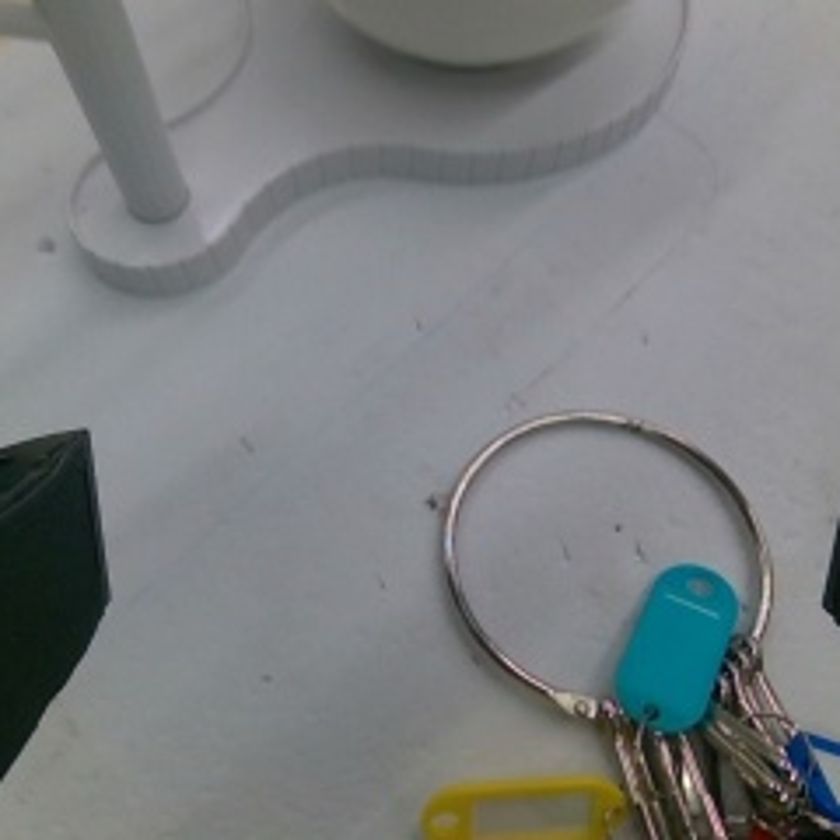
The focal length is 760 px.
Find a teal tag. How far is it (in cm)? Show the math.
Position in the image: (691, 614)
Edge pixels: (636, 635), (719, 662)
Apparent size = √((719 - 636)² + (662 - 635)²) = 87 px
Real size ≈ 2.1 cm
Depth = focal length × real size / apparent size = 760 × 2.1 / 87 = 18.3 cm
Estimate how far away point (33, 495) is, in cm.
7.4
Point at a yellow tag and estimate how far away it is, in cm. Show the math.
Position in the image: (565, 806)
Edge pixels: (428, 808), (624, 808)
Apparent size = 624 - 428 = 196 px
Real size ≈ 4.6 cm
Depth = focal length × real size / apparent size = 760 × 4.6 / 196 = 17.8 cm
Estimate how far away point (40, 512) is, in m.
0.075
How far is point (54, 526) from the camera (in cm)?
7.7
